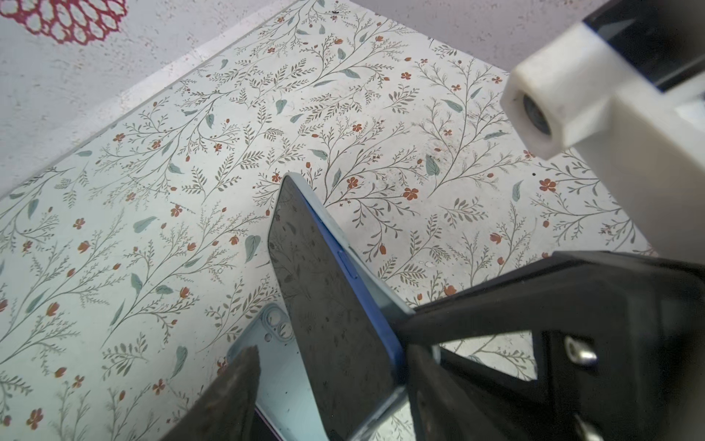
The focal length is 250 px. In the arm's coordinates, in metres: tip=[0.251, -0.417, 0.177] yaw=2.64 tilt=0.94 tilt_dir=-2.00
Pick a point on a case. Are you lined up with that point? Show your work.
Case: pixel (362, 270)
Going straight down, the gripper lands at: (346, 355)
Error right in the image ~ 0.015 m
Error up in the image ~ 0.035 m
Image right, in the arm's axes = (cos(yaw), sin(yaw)) = (cos(2.64), sin(2.64)) = (-0.877, 0.481)
Image up, in the arm's axes = (-sin(yaw), cos(yaw)) = (-0.481, -0.877)
Move = error right * image right + error up * image up = 0.015 * (-0.877, 0.481) + 0.035 * (-0.481, -0.877) = (-0.030, -0.023) m
New position = tip + move = (0.251, -0.417) + (-0.030, -0.023) = (0.221, -0.440) m
Length of the move = sqrt((-0.030)**2 + (-0.023)**2) = 0.038 m
Lined up (within 0.02 m)? 0.038 >= 0.02, so no
